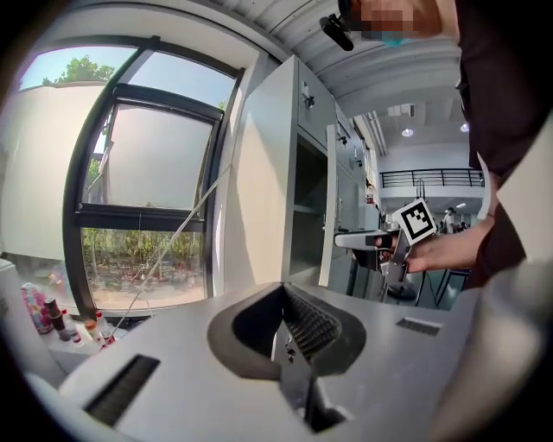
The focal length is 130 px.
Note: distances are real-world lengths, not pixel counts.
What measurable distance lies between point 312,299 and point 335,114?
846mm

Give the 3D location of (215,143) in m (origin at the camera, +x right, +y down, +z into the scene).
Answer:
(-0.462, -0.553, 0.816)

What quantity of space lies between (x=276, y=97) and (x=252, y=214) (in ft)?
1.50

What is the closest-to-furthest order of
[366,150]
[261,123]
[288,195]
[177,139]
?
1. [288,195]
2. [261,123]
3. [177,139]
4. [366,150]

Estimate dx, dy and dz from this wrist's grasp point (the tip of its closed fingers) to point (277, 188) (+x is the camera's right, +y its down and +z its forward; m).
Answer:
(-0.012, -0.138, 0.239)

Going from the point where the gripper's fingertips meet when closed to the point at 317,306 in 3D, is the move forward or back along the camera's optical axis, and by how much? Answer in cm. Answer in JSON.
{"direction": "back", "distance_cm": 4.6}

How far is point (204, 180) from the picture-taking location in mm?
806

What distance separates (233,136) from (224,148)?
6.07 inches

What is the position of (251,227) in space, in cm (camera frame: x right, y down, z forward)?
(-9.3, 2.7, 43.6)

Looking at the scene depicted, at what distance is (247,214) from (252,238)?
0.09m

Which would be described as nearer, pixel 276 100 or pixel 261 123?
pixel 276 100

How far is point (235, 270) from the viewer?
522 millimetres

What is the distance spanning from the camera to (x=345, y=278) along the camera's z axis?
26.90 inches

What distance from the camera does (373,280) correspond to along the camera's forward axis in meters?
0.81

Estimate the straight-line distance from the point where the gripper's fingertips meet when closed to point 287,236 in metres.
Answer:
0.22

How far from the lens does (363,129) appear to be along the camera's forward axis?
3.73m

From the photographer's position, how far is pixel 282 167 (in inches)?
13.46

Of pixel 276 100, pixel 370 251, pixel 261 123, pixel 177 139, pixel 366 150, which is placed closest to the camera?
pixel 370 251

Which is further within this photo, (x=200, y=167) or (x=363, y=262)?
(x=200, y=167)

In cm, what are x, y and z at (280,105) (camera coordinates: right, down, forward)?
(0.4, -39.5, 36.7)

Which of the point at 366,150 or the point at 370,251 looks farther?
the point at 366,150

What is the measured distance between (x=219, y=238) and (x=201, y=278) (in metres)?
0.45

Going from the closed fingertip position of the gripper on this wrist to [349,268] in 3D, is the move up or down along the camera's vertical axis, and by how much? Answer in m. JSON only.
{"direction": "down", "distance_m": 0.246}

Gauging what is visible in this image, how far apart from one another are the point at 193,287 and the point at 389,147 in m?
8.03

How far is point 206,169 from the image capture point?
80.6 centimetres

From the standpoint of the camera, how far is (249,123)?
0.53 metres

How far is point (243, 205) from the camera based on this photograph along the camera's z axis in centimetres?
49.2
